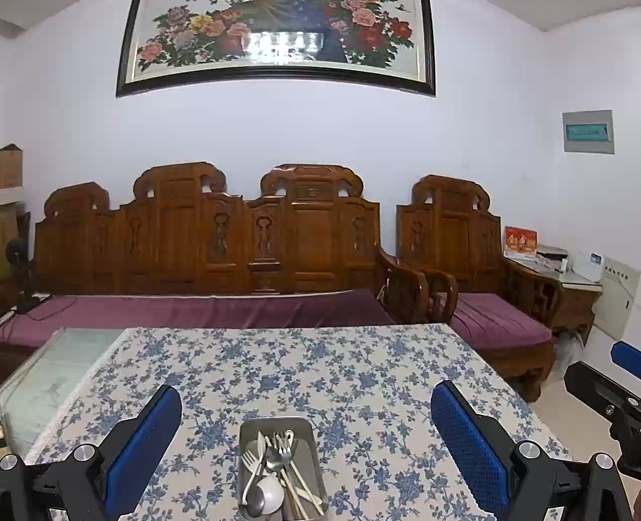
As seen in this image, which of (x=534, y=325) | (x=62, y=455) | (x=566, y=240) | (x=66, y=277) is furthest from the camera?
(x=566, y=240)

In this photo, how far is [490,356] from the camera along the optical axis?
1099 millimetres

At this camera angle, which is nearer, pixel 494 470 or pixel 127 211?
pixel 494 470

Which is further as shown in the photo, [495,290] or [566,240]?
[566,240]

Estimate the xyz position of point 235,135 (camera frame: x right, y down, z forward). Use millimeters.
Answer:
(-433, -663, 1495)

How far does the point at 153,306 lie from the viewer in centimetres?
129.9

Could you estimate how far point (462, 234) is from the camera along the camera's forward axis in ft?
5.482

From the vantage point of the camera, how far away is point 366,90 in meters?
1.513

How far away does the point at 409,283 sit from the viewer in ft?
3.807

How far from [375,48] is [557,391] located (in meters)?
2.201

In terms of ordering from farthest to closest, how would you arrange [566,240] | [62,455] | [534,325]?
[566,240]
[534,325]
[62,455]

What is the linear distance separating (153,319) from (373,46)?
1.799 metres

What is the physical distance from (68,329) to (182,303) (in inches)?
23.02

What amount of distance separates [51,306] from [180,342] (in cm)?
111.3

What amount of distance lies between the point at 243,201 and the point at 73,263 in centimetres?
109.0

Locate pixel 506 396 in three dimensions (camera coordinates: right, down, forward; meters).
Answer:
(0.457, 0.313, 0.604)

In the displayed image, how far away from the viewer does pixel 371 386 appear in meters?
0.661

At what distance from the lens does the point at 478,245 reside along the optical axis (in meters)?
1.680

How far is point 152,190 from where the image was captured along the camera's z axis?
4.858ft

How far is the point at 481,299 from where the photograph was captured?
1534mm

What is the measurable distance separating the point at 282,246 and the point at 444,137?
1116 millimetres

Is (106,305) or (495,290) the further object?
(495,290)

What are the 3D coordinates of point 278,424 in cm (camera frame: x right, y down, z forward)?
(-7.1, 28.1, 48.2)
